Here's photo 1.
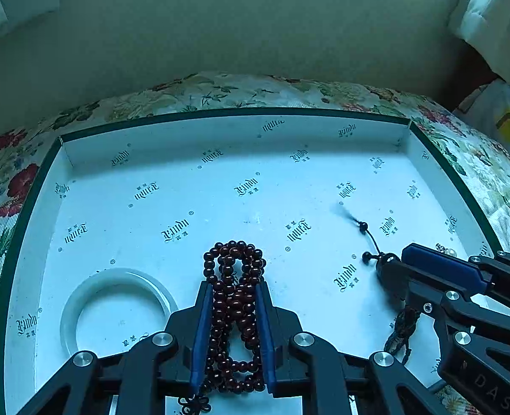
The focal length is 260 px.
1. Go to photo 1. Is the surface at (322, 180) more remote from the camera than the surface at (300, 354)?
yep
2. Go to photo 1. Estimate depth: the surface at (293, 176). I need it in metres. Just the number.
0.200
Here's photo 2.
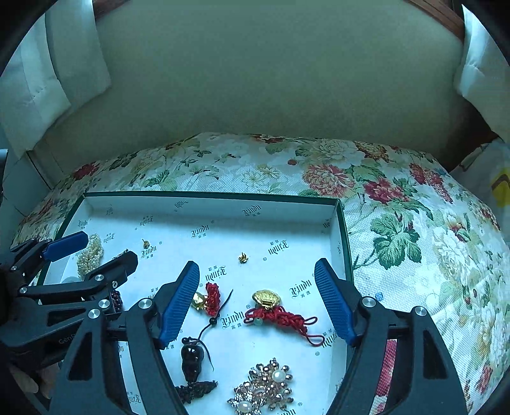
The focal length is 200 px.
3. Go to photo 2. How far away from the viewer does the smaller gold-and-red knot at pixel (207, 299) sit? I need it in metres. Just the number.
0.141
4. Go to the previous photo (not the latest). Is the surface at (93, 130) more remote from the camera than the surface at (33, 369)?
yep
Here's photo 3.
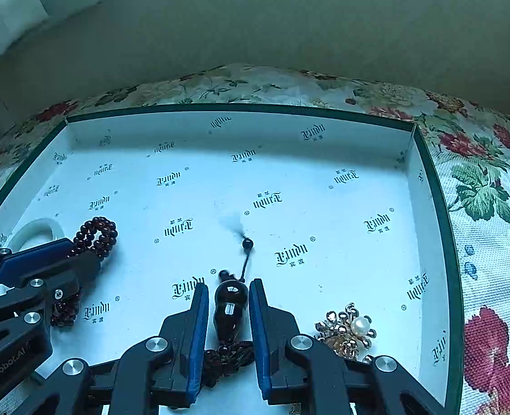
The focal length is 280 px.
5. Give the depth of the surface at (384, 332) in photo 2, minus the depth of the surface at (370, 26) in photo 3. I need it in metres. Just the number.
-0.281
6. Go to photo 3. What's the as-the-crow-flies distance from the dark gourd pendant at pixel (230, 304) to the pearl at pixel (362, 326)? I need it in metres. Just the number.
0.063
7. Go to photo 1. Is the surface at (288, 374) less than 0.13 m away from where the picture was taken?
yep
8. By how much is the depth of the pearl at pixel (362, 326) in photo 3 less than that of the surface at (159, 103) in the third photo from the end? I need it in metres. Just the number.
0.158
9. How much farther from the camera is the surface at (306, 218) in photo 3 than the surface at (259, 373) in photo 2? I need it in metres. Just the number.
0.069
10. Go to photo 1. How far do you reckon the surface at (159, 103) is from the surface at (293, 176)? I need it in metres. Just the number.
0.182
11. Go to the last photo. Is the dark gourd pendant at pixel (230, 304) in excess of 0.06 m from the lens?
yep
